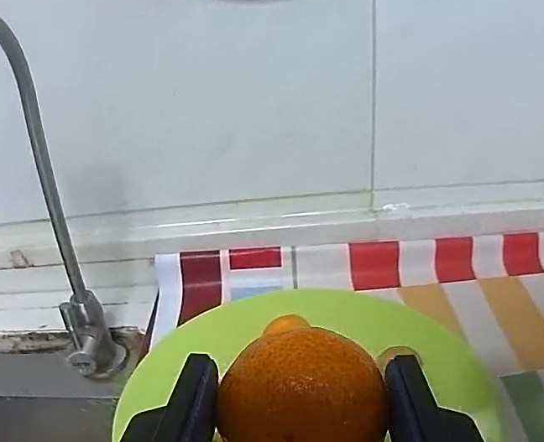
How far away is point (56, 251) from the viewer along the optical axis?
409mm

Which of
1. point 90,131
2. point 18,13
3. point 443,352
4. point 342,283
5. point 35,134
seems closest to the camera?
point 35,134

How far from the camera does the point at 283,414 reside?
0.097 m

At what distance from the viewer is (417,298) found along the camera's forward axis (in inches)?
15.04

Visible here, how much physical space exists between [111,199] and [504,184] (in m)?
0.330

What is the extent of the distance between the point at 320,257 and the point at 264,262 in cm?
4.4

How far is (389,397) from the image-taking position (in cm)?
10.6

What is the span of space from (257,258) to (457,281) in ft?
0.531

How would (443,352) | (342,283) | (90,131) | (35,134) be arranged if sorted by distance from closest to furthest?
(35,134), (443,352), (90,131), (342,283)

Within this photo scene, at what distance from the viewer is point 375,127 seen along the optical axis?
15.18 inches

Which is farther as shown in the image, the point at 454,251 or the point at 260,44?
the point at 454,251

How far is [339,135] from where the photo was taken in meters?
0.388

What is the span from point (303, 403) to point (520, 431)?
0.230m

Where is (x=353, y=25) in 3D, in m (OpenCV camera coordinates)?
(0.056, -0.140, 0.347)

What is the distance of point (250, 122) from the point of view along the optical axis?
0.379m

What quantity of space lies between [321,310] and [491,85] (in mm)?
219

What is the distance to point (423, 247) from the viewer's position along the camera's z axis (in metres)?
0.410

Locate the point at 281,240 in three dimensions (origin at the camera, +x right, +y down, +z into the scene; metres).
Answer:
(0.008, 0.015, 0.409)

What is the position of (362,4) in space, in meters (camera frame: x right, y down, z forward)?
(0.062, -0.154, 0.339)

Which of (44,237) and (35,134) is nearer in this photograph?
(35,134)

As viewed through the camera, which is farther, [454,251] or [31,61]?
[454,251]

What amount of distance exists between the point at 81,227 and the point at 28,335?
3.96 inches

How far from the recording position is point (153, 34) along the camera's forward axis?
343mm
